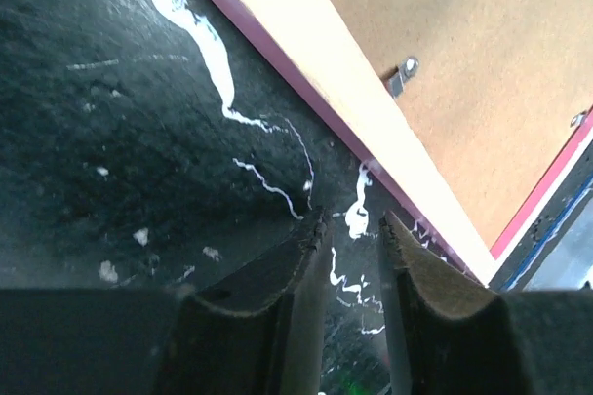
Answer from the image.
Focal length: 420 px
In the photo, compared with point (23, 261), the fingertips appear higher.
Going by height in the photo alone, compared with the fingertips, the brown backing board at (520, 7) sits higher.
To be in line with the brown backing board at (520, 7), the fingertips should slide 6.8 cm right.
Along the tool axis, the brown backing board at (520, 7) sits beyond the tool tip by 7.5 cm.
